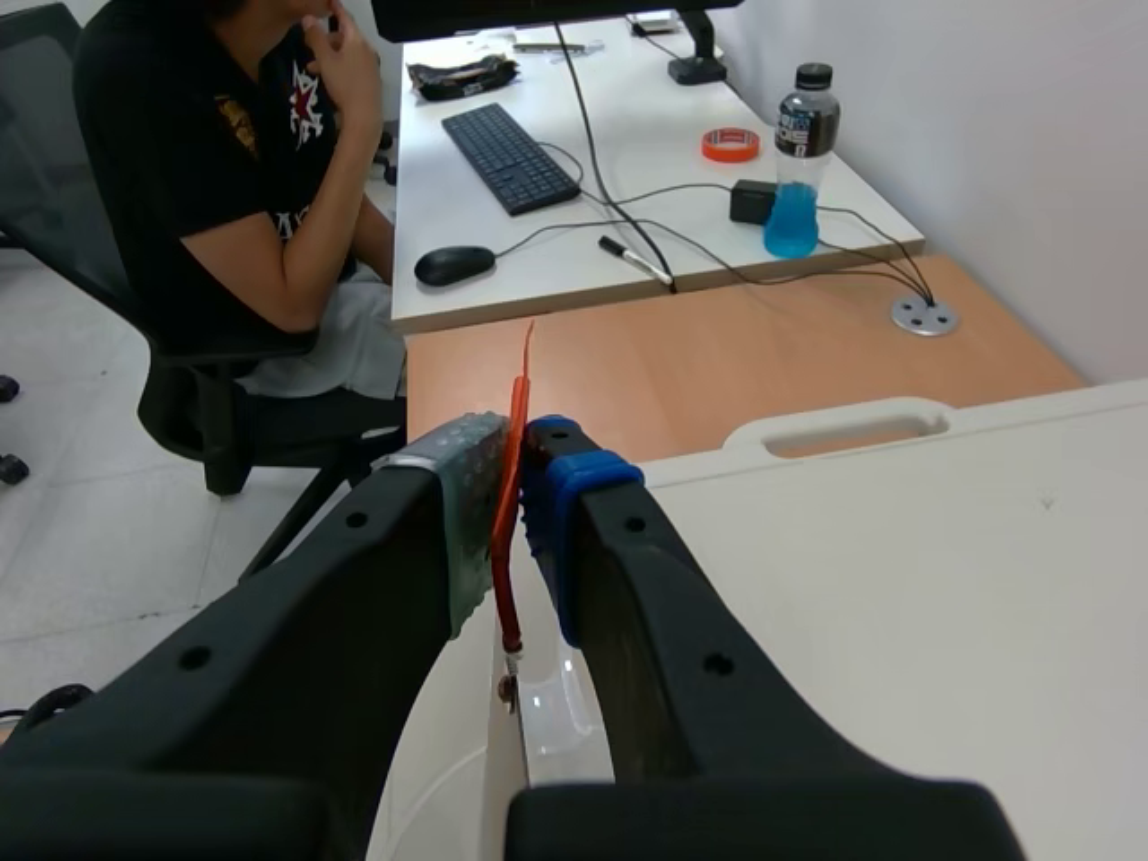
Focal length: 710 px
**How wide do my fingers need to spread to hold the blue solution? Reply in plain English.**
Width-wise, the blue solution comes in at 5.5 centimetres.

**What's the physical length of the blue solution? Reply in plain English.**
The true length of the blue solution, not its pixel size, is 9.0 centimetres.

**How far is the blue solution from where the picture was taken? Reply in plain English.**
The camera sees the blue solution at a depth of 88.6 centimetres.

**In this picture, how far from the camera is the bottle? Reply in plain English.**
Looking through the camera, the bottle is about 77.3 centimetres away.

